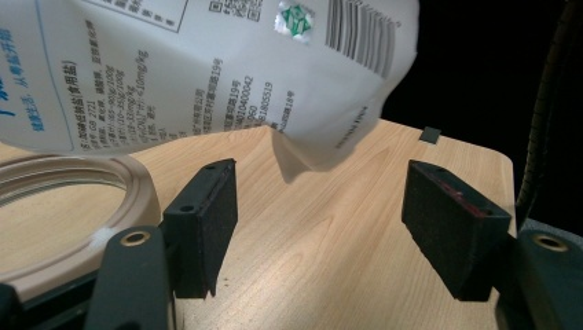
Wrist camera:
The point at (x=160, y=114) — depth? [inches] 3.5 inches
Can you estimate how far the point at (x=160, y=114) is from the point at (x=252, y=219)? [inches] 6.2 inches
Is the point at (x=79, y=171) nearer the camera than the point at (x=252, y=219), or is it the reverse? The point at (x=79, y=171)
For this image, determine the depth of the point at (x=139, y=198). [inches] 4.2 inches
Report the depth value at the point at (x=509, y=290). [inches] 2.5 inches
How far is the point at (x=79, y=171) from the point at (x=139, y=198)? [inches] 1.7 inches
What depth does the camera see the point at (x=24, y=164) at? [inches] 4.8 inches
